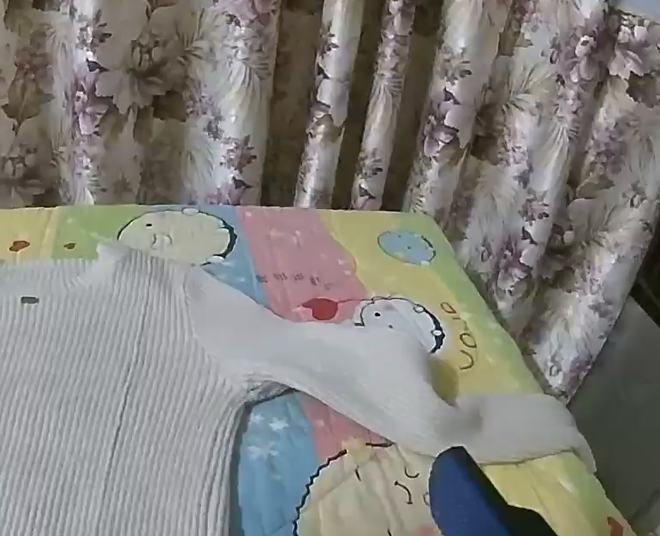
Query: Is point column 420, row 247 or is point column 651, row 326 the farther one from the camera?
Result: The more distant is point column 651, row 326.
Query: Can you measure point column 84, row 149 to point column 369, row 309?
Result: Somewhere around 49.6 cm.
Query: What is the Euclidean distance between point column 420, row 247 and point column 248, row 184?
Result: Around 30.4 cm, point to point.
Query: the depth at point column 448, row 21?
Result: The camera is 76.0 cm from point column 448, row 21.
Query: Give me the difference in range between point column 369, row 309 and point column 541, row 442, the first being farther.
Result: Looks like 13.3 cm.
Query: Please tell me the depth of point column 248, row 184 as seen from the camera.
Result: I'd say 83.8 cm.
Query: Checking: how far is point column 448, row 21 from point column 541, row 442?
Result: approx 62.6 cm
Query: What distance separates point column 84, row 149 from the camera?
Result: Close to 72.7 cm.
